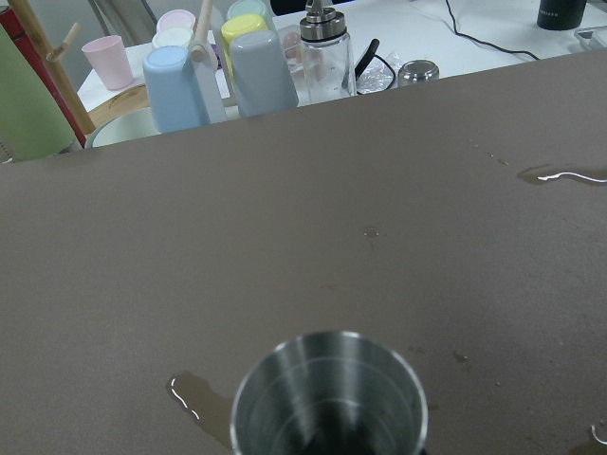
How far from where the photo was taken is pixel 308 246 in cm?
31.8

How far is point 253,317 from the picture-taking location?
0.918 ft

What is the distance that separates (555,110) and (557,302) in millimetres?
220

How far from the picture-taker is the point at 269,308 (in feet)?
0.926

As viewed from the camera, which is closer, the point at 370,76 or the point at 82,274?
the point at 82,274

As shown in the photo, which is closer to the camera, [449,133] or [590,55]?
[449,133]

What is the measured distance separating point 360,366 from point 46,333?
0.222 metres

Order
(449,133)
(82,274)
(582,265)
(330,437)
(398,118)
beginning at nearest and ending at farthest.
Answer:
(330,437) < (582,265) < (82,274) < (449,133) < (398,118)

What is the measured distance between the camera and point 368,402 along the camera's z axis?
20.0 cm

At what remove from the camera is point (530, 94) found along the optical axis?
421 mm

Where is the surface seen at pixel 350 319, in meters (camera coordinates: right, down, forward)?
(0.028, 0.054, 0.267)

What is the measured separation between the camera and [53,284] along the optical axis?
330mm

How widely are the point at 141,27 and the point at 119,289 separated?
1.094 metres

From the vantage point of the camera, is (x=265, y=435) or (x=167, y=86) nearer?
(x=265, y=435)

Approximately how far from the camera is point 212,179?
0.399m

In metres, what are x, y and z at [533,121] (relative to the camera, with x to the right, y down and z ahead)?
(0.201, -0.095, 0.386)

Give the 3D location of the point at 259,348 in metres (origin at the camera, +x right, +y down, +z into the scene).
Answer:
(-0.026, 0.070, 0.262)

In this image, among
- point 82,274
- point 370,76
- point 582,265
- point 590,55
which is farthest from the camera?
point 370,76

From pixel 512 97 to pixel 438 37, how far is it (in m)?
0.460

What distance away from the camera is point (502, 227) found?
302 mm

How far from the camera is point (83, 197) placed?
1.343 ft

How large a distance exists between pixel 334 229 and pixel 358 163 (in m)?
0.084

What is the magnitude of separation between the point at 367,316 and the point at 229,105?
355mm
